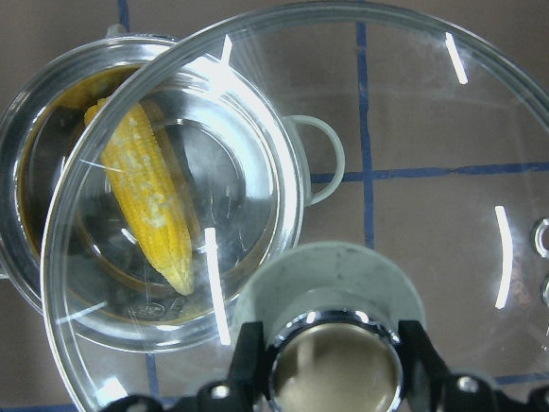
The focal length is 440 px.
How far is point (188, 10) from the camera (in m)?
0.444
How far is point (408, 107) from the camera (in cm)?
45.9
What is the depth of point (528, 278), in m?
0.478
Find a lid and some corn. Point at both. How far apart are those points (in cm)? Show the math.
Lid: pixel (469, 186), depth ≈ 46.8 cm
Corn: pixel (137, 170), depth ≈ 36.9 cm
Difference in the image plane ≈ 31.8 cm
Depth difference = 46.8 - 36.9 = 9.9 cm
Straight-line distance = √(difference in the image plane² + depth difference²) = √(31.8² + 9.9²) = 33.3 cm
